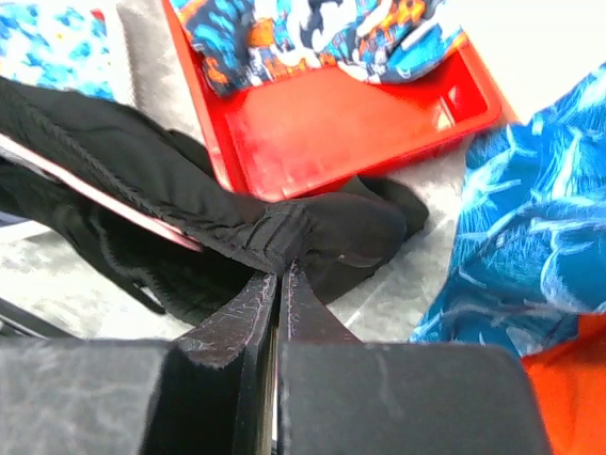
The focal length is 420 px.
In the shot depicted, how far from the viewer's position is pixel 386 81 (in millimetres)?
496

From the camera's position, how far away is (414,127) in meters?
0.492

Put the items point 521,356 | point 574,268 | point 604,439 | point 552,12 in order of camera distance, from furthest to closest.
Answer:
1. point 552,12
2. point 521,356
3. point 604,439
4. point 574,268

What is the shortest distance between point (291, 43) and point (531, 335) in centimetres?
41.8

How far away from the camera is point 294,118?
51.2 centimetres

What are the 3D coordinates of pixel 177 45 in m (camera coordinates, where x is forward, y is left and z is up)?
(0.469, 0.143, 0.208)

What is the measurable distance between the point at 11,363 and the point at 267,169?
476 millimetres

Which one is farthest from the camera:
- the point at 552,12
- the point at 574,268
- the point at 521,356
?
the point at 552,12

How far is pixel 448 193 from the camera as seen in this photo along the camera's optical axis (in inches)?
18.68

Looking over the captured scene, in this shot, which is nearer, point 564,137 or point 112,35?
point 564,137

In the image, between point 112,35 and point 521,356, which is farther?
point 112,35

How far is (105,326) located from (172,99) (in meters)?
0.294

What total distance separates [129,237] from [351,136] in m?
0.332

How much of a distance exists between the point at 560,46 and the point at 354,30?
0.246m

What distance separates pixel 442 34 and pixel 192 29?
11.00 inches

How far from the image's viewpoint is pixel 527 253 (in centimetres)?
25.1

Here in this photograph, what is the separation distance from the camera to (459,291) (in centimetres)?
34.0

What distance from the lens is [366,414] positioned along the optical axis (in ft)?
0.101

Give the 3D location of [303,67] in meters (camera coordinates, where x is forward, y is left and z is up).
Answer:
(0.521, -0.001, 0.201)

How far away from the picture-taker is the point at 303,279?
12.0cm

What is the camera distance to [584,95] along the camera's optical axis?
41.7cm

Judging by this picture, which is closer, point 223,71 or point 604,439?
point 604,439

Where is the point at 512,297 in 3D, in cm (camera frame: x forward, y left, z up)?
(27.7, -13.8, -4.6)
